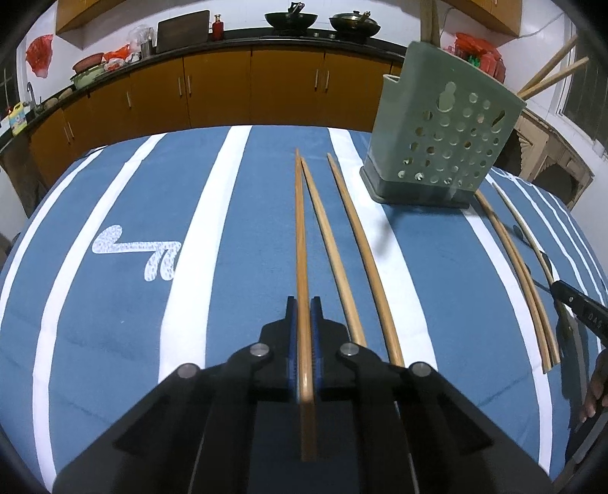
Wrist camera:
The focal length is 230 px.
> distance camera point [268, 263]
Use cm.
15.1
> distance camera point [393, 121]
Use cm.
15.2
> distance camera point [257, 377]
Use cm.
6.7
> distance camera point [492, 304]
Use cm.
13.9
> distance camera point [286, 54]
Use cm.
89.9
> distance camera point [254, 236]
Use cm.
16.4
